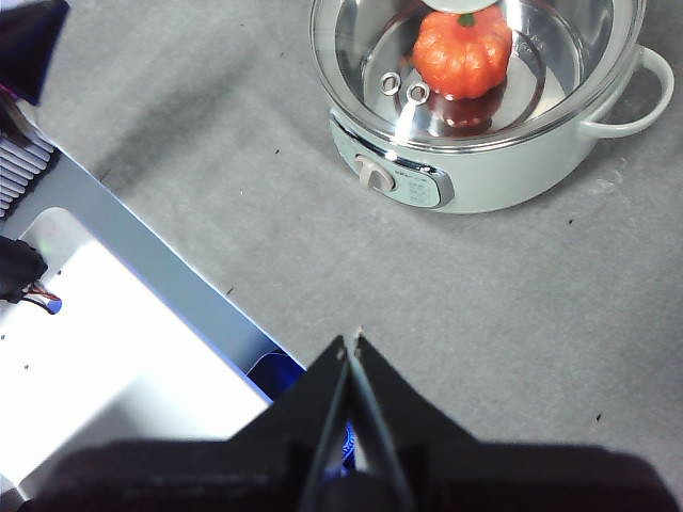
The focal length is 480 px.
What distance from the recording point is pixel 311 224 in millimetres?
489

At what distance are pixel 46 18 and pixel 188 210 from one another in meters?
0.216

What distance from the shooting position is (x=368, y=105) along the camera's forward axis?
1.528 ft

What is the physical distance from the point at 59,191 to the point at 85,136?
1095mm

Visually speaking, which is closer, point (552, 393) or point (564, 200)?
point (552, 393)

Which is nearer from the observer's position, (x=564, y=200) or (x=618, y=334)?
(x=618, y=334)

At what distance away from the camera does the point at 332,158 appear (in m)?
0.505

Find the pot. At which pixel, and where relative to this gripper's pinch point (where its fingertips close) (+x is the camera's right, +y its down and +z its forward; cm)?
(480, 160), offset (9.2, -9.2, 20.4)

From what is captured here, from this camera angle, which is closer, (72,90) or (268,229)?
(268,229)

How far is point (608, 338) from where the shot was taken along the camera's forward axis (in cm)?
39.7

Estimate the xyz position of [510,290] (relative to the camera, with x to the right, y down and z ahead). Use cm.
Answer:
(14.2, 3.2, 42.6)

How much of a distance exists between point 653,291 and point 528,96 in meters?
0.204

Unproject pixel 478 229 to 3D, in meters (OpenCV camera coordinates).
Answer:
(0.120, -0.023, 0.448)

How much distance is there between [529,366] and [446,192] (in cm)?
16.3

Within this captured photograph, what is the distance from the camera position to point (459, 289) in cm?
43.7

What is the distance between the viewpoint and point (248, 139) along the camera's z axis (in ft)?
1.758

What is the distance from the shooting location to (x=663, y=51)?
459mm

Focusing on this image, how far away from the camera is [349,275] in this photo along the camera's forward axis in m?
0.464

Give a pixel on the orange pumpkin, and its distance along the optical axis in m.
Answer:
[461, 54], 0.387 m
